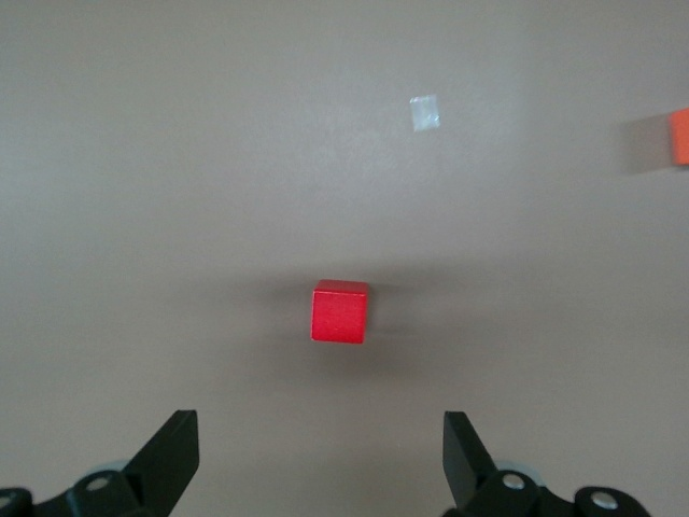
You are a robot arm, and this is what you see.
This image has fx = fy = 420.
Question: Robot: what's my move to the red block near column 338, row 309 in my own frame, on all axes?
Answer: right: 0.2cm, up: 0.2cm, forward: 21.0cm

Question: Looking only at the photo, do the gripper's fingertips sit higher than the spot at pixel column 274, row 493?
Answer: yes

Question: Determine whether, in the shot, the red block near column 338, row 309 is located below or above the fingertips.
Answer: above

